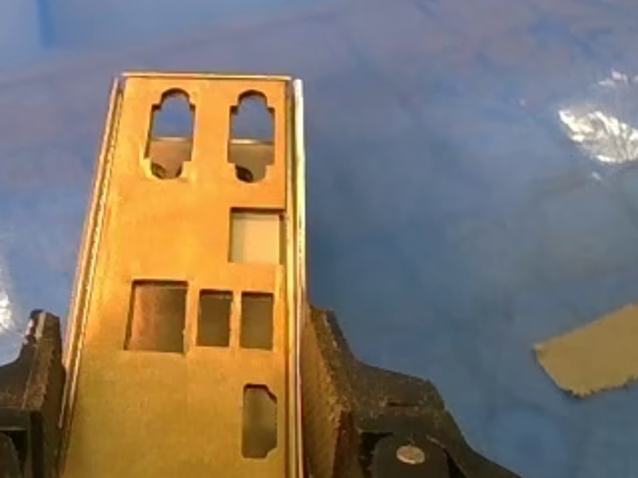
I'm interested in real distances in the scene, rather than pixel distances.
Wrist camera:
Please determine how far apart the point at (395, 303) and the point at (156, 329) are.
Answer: 8.2 centimeters.
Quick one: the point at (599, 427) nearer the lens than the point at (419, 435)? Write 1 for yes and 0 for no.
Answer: 0
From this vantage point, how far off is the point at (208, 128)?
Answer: 20.4 centimeters.
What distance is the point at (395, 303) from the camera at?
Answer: 23.4 centimeters.
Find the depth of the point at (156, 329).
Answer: 17.0 centimeters.
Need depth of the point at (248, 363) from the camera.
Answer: 16.6 centimeters.
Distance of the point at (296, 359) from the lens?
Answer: 16.7 centimeters.
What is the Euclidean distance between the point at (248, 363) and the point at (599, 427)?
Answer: 9.2 centimeters.
